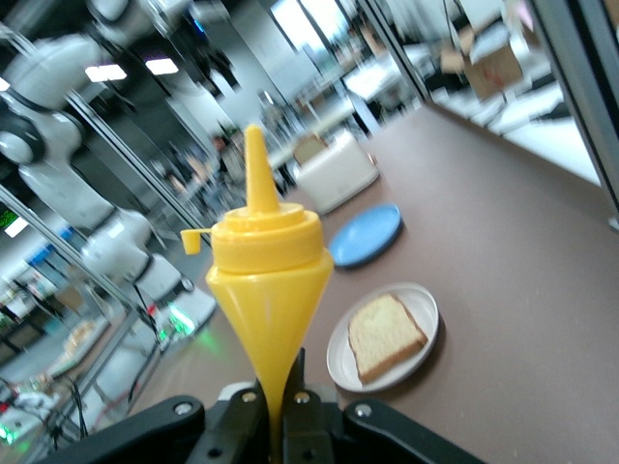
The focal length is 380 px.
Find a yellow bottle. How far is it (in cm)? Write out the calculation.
Location: (267, 277)
Opposite edges: (223, 310), (332, 266)
Apparent size = sqrt((332 - 223)**2 + (310 - 266)**2) = 118 px
True size ~ 3.8 cm
Depth = focal length * true size / apparent size = 380 * 3.8 / 118 = 12.2 cm
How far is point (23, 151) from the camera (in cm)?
87.0
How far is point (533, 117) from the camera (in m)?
0.849
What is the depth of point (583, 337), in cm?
40.5
